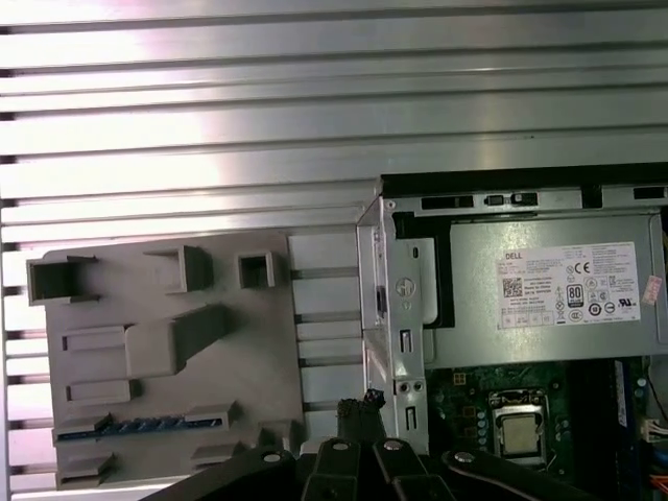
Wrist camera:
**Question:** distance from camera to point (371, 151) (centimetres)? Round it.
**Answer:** Around 38 centimetres.

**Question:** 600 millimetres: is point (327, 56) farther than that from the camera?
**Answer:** Nope.

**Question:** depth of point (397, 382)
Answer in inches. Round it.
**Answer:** Around 8 inches.

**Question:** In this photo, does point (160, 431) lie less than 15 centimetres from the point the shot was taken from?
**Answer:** Nope.

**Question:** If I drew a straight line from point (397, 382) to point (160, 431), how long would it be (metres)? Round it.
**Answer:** Around 0.24 metres.

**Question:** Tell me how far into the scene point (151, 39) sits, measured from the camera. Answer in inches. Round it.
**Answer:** Around 15 inches.

